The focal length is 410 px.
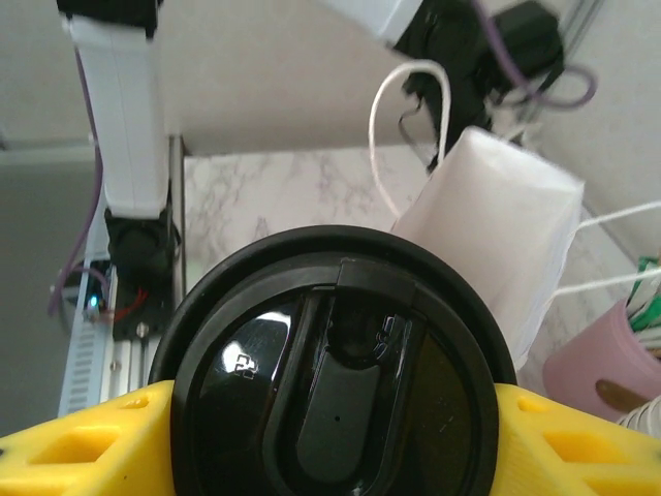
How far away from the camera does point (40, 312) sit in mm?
506

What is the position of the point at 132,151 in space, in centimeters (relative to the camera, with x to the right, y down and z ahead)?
(-18.4, -9.3, 37.6)

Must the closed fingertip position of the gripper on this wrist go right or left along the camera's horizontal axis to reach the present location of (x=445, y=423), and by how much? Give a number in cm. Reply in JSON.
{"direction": "right", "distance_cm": 2.3}

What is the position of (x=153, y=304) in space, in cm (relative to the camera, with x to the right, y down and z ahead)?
(-22.5, 6.7, 51.6)

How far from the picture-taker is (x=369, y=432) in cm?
8.2

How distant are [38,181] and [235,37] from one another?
388mm

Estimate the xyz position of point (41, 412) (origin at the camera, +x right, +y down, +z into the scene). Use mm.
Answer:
(-311, 174, 435)

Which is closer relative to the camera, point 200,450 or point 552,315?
point 200,450

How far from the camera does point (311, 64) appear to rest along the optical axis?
2.290 feet

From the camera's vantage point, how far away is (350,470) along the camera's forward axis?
0.265 ft

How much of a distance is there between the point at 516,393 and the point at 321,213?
58.9 centimetres

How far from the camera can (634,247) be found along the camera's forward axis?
688mm

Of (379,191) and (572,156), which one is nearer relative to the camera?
(379,191)

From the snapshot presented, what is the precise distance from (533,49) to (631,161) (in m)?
0.461

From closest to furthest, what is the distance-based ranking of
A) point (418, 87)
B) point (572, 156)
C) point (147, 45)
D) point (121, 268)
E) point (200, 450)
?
1. point (200, 450)
2. point (147, 45)
3. point (418, 87)
4. point (121, 268)
5. point (572, 156)

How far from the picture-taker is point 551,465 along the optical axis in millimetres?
63

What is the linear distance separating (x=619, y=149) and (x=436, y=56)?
54.8 centimetres

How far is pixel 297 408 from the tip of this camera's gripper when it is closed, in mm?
12

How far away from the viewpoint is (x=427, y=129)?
850 mm

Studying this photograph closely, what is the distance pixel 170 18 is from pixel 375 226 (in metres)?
0.434

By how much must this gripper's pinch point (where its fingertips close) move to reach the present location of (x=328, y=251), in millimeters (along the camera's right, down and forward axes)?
(-1, -35, 6)

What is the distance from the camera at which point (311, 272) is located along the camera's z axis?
85 mm

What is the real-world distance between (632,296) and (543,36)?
0.869 feet

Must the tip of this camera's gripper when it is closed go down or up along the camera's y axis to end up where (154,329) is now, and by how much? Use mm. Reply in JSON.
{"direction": "down", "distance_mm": 60}

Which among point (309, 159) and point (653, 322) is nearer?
point (653, 322)

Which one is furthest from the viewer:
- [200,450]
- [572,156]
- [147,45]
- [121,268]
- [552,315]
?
[572,156]

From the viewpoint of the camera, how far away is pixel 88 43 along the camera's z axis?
0.296m
